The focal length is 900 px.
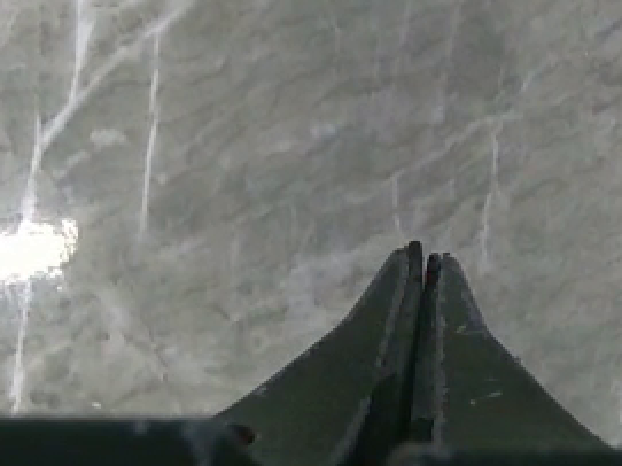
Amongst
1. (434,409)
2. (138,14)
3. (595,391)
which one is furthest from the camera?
(595,391)

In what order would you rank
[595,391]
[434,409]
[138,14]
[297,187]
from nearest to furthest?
[434,409] < [138,14] < [297,187] < [595,391]

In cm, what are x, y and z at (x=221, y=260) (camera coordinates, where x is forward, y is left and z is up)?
(27.5, 2.5, -0.8)

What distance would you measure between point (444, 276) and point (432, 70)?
0.150 metres

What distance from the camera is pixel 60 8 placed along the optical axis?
0.249 meters

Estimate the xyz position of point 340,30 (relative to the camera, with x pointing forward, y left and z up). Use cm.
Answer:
(26.0, -0.9, 5.9)

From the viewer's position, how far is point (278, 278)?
0.280 metres

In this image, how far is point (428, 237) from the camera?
0.927ft

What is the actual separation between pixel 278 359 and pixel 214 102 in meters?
0.082

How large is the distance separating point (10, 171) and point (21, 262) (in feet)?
0.086

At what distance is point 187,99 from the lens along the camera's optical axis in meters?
0.260

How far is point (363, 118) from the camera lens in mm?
269

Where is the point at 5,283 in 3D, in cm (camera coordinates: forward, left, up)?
(26.9, 8.3, -1.3)

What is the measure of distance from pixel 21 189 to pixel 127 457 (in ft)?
0.781

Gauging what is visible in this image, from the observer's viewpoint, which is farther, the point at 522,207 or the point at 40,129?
the point at 522,207

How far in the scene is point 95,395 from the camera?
28.2cm

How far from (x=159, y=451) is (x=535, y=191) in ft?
0.855

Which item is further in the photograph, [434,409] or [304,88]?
[304,88]

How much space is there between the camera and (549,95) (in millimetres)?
274

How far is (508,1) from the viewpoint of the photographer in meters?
0.264

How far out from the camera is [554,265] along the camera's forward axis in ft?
0.957

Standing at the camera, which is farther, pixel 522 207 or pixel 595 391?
pixel 595 391
